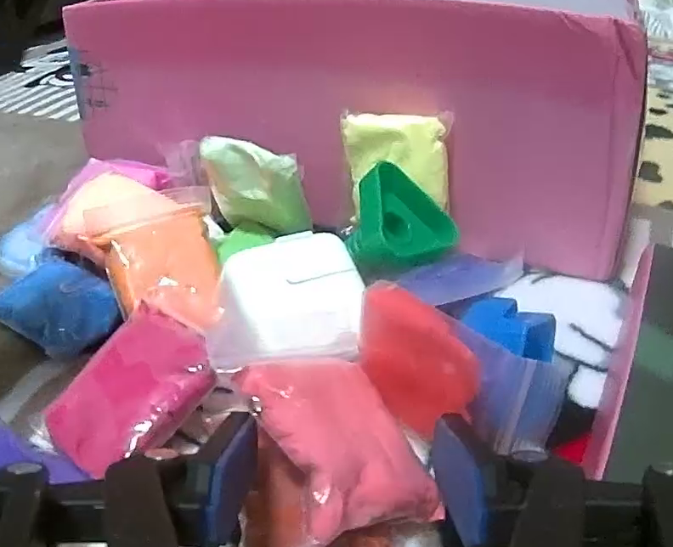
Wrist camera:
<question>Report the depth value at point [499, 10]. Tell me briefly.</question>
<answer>Point [499, 10] sits 20.7 centimetres from the camera.</answer>
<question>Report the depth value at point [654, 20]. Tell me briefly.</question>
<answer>Point [654, 20] sits 68.4 centimetres from the camera.</answer>
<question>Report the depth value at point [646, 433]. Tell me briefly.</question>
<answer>Point [646, 433] sits 14.2 centimetres from the camera.</answer>
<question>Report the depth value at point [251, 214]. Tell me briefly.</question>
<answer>Point [251, 214] sits 24.8 centimetres from the camera.</answer>
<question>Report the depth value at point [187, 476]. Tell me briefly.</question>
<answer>Point [187, 476] sits 9.7 centimetres from the camera.</answer>
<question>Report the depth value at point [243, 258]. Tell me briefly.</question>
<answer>Point [243, 258] sits 20.2 centimetres from the camera.</answer>
